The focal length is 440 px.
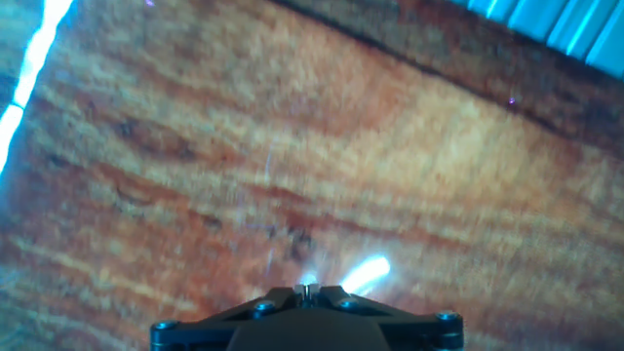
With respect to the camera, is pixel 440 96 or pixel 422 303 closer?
pixel 440 96

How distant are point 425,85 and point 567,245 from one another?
0.202 m

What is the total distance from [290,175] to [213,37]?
13.6 cm

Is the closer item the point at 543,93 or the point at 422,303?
the point at 543,93

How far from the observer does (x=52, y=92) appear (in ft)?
1.264

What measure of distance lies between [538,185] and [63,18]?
17.34 inches

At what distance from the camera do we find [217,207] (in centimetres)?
40.6

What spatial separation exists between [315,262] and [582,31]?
0.311 metres

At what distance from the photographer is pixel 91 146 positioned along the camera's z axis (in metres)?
0.395

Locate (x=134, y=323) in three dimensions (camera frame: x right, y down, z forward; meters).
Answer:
(-0.174, 0.146, 0.426)

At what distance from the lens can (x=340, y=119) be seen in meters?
0.391

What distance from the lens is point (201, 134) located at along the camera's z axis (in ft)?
1.291

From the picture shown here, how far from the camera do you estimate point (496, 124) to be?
39.2 centimetres

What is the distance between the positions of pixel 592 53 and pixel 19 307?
1.883ft

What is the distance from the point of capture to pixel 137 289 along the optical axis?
42.0 cm

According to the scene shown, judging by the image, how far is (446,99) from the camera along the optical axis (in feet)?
1.273

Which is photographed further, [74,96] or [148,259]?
[148,259]

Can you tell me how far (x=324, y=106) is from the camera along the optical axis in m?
0.389

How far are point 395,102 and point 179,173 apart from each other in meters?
0.203

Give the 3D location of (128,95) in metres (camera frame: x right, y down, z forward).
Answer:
(-0.163, -0.067, 0.386)

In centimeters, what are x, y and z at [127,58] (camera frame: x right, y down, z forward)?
(-16.1, -9.7, 38.1)
